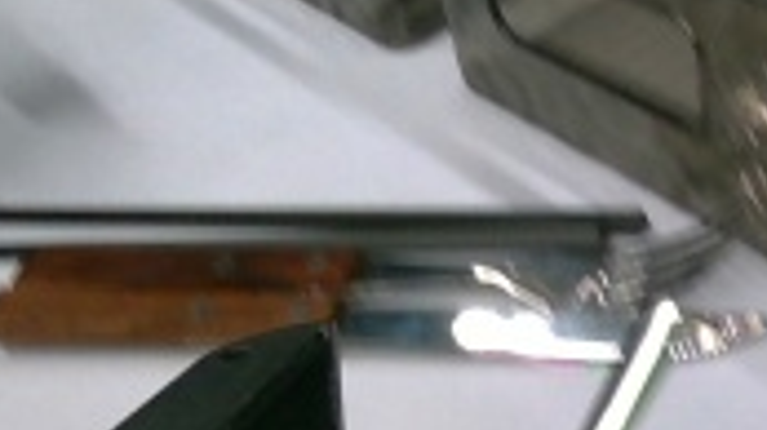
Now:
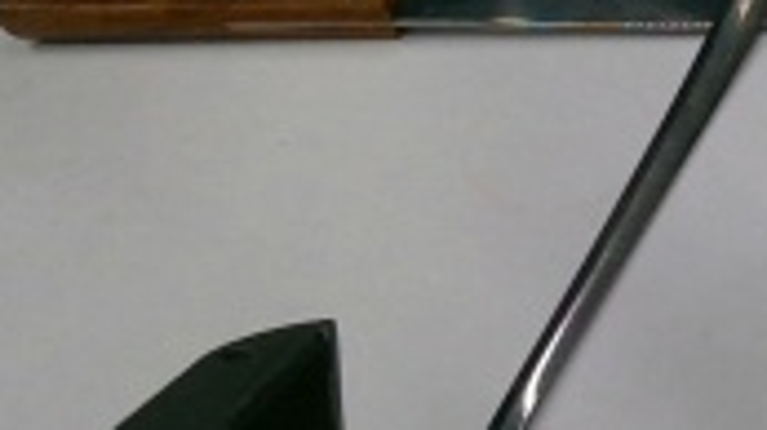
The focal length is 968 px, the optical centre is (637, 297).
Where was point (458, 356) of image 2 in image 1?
out of view
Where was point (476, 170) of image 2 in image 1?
out of view
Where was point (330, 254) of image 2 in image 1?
out of view
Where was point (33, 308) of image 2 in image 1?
out of view
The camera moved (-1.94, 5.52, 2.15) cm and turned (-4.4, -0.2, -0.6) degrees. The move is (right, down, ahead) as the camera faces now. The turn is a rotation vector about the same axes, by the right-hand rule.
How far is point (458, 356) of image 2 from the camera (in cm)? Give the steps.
Same point in image 1: out of view, so can't triangulate
Estimated depth ≈ 16.2 cm
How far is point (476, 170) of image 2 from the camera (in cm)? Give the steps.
Same point in image 1: out of view, so can't triangulate
Estimated depth ≈ 19.1 cm
